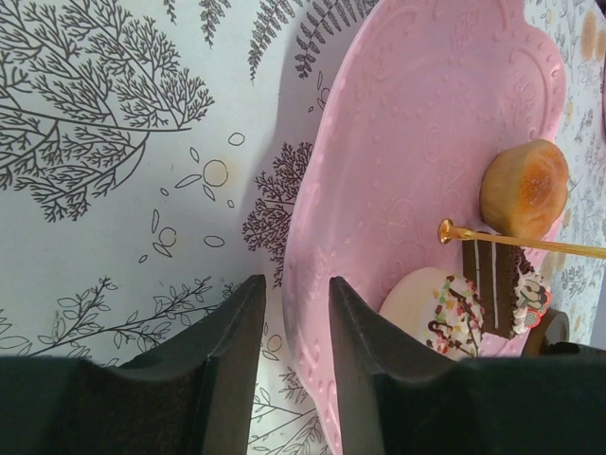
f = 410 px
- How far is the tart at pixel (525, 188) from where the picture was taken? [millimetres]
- Estimated at 221 millimetres.
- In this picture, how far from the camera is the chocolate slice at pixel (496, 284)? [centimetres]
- Estimated at 23.2 centimetres.
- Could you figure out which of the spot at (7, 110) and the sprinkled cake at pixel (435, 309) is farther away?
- It would be the sprinkled cake at pixel (435, 309).
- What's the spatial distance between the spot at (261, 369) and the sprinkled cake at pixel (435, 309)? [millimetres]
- Around 80 millimetres, point to point.
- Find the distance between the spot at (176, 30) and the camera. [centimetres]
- Approximately 11.8 centimetres.
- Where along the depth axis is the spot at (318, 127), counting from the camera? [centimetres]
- 16.0 centimetres from the camera.
